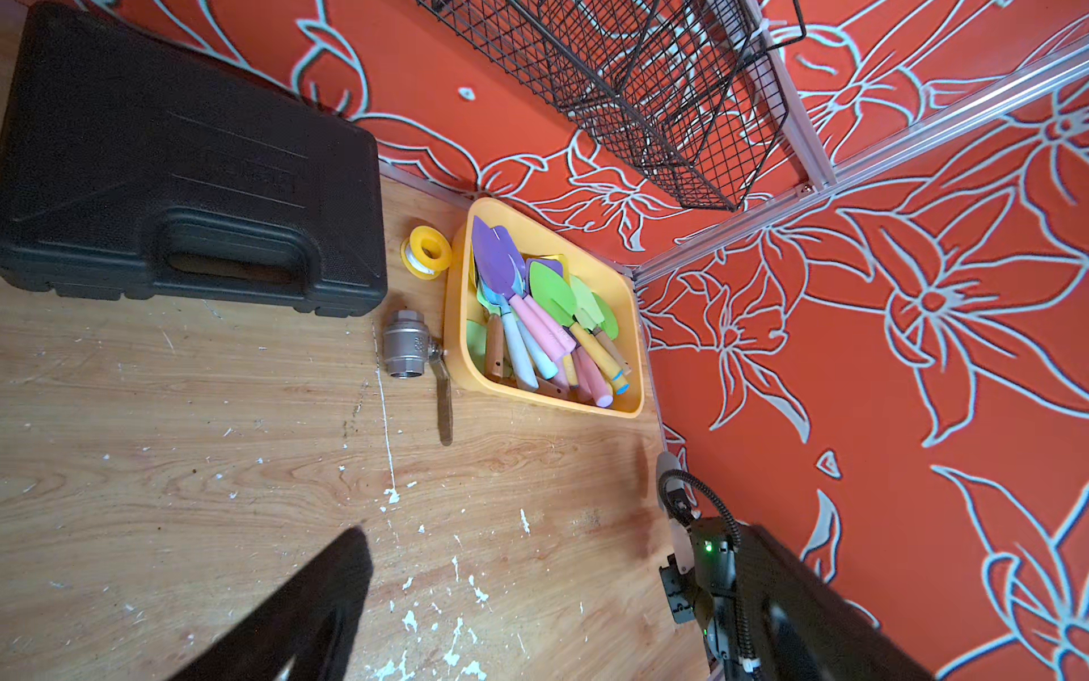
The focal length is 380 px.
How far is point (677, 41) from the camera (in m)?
0.413
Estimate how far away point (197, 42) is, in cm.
35.5
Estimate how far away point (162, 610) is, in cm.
26.0
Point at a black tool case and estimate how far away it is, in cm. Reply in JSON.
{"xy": [253, 174], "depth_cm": 32.1}
